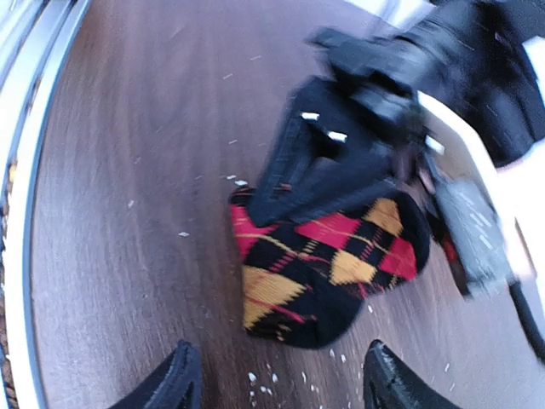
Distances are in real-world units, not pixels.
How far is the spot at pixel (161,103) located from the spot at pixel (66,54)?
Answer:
About 3.8 in
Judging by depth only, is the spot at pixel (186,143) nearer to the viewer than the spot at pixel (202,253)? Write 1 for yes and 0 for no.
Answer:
0
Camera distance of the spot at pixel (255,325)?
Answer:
About 5.2 in
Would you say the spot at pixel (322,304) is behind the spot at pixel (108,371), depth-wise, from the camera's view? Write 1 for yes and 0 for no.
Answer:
1
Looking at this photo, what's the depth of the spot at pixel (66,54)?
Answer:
About 6.3 in
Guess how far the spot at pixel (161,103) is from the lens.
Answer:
About 7.2 in
